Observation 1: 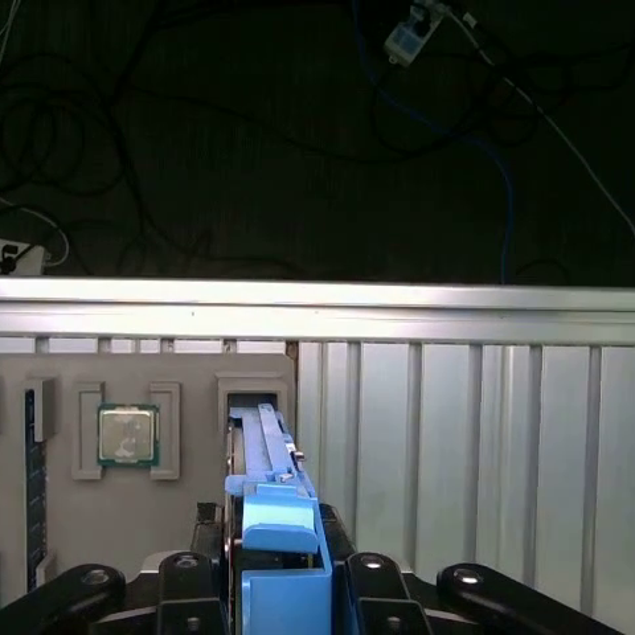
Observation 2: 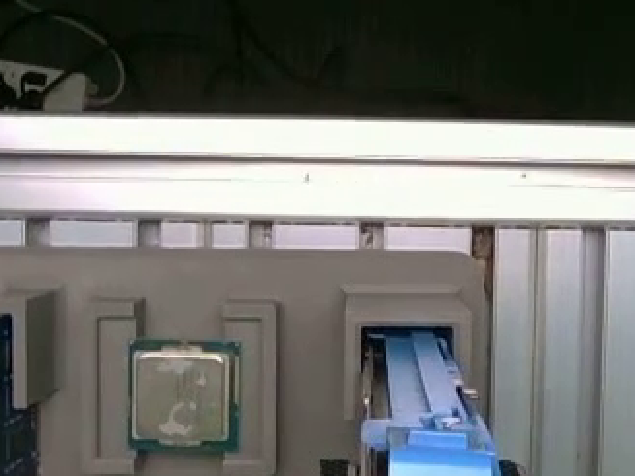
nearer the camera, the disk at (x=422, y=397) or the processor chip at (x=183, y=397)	the disk
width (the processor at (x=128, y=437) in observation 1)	0.036 meters
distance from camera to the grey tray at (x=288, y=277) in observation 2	0.266 meters
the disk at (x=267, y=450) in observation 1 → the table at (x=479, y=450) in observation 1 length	0.216 meters
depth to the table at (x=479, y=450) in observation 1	0.339 meters
